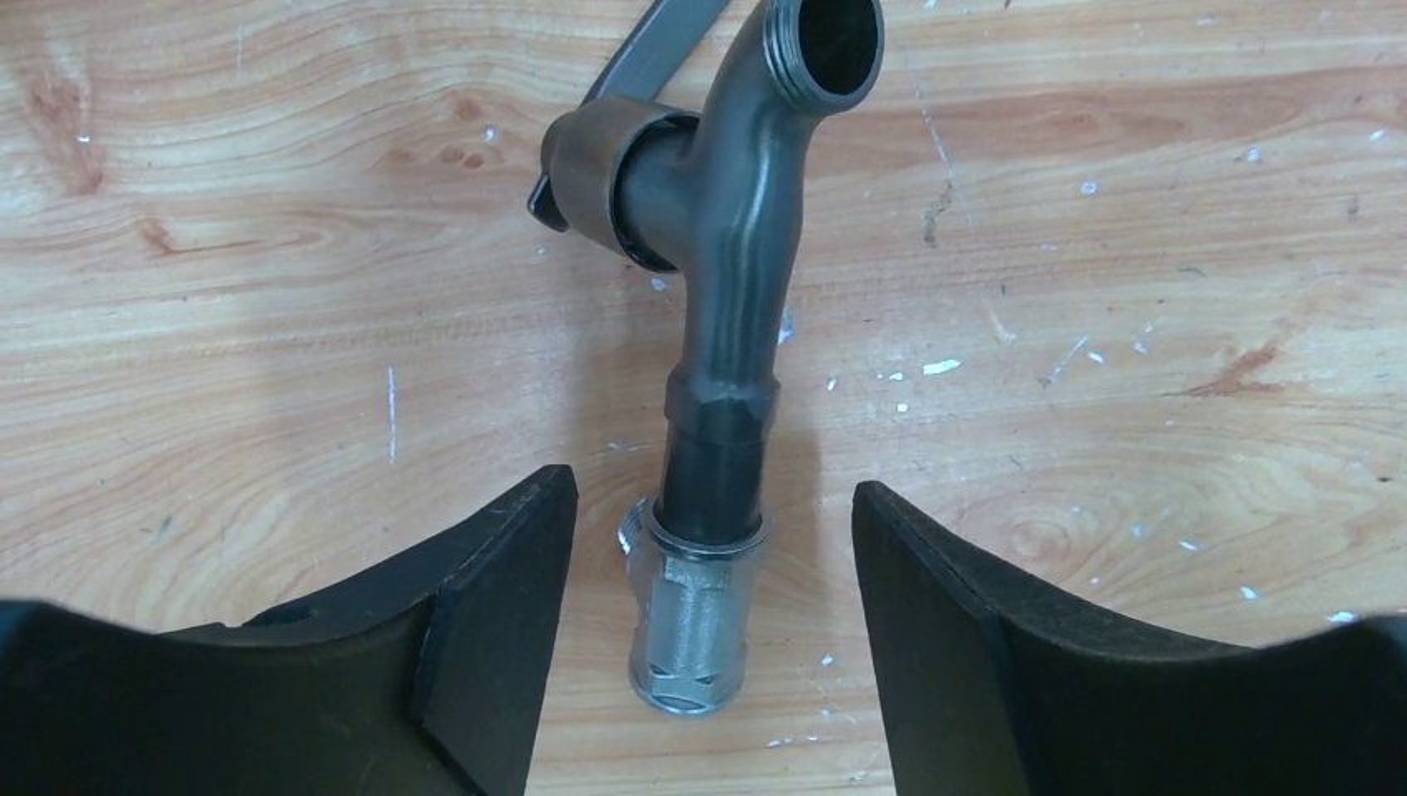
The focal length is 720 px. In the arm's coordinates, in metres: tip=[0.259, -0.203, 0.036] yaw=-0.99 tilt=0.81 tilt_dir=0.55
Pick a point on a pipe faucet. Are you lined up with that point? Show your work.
Pipe faucet: pixel (732, 282)
Where the gripper would land if lowered straight down: (712, 494)
Gap right in the image ≈ 0.001 m
Gap up in the image ≈ 0.040 m
Image right, in the arm's axes = (cos(yaw), sin(yaw)) = (cos(-0.99), sin(-0.99)) = (0.549, -0.836)
Image up, in the arm's axes = (-sin(yaw), cos(yaw)) = (0.836, 0.549)
Move = gap right * image right + gap up * image up = 0.001 * (0.549, -0.836) + 0.040 * (0.836, 0.549) = (0.034, 0.021) m
Target = tip + move = (0.259, -0.203) + (0.034, 0.021) = (0.293, -0.182) m
Distance to move = sqrt(0.034^2 + 0.021^2) = 0.040 m
Lined up (within 0.02 m)? 0.040 >= 0.02, so no
